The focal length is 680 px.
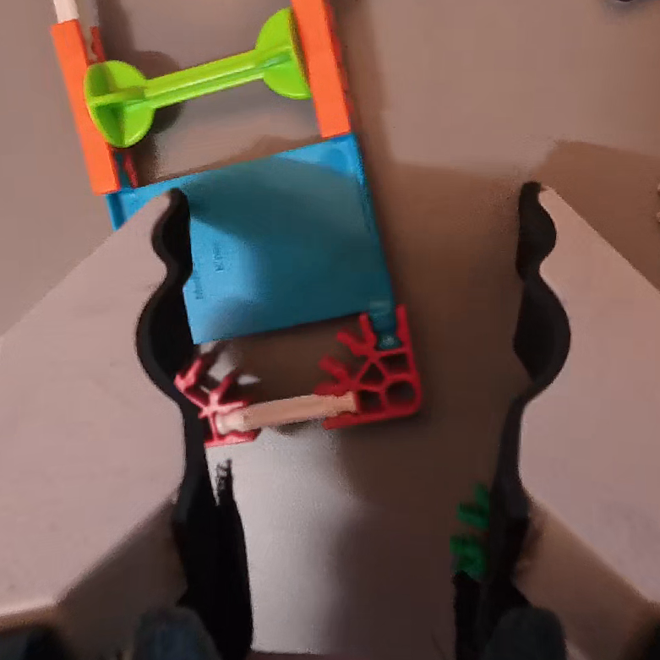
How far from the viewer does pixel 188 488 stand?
0.075m

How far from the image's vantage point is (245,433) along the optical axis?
160 millimetres

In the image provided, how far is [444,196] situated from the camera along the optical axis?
15.1 cm

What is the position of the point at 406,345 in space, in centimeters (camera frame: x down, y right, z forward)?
(0.2, 1.7, 14.7)

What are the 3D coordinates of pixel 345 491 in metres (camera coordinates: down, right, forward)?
(0.037, 0.004, 0.165)

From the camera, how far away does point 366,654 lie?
0.558 feet

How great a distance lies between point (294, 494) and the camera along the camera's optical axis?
0.167 m

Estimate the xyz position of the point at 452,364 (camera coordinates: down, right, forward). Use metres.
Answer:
(0.007, 0.029, 0.156)

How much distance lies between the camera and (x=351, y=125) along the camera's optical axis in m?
0.140

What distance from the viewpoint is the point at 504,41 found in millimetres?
143

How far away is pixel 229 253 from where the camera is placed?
6.06 inches

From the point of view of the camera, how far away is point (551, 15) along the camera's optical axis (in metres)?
0.141
